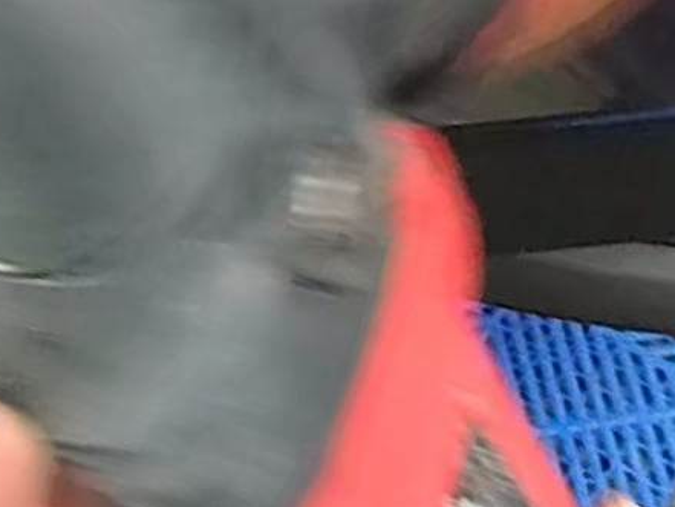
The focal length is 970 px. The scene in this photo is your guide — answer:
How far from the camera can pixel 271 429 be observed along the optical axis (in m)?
0.13

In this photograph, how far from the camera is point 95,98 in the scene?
0.11 meters

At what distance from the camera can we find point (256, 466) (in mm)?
129

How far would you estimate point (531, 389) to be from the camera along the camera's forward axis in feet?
2.83

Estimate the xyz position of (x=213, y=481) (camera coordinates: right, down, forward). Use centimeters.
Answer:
(-1.6, 3.0, 12.5)

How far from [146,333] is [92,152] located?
2.4 cm

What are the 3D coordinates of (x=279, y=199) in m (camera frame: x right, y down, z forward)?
(-0.007, -0.006, 0.122)

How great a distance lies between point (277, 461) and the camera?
131 mm

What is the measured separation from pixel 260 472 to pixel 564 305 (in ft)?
0.91

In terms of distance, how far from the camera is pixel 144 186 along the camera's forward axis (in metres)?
0.11

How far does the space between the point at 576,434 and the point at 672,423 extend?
8.2 cm

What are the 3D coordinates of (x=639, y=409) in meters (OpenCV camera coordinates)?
(0.254, 0.136, 0.865)

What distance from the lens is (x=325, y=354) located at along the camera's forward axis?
0.430 ft

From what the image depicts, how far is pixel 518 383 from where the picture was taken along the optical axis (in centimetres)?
86.3

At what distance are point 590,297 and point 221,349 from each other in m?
0.29

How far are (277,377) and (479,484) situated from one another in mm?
72

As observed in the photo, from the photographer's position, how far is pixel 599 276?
38.4 centimetres
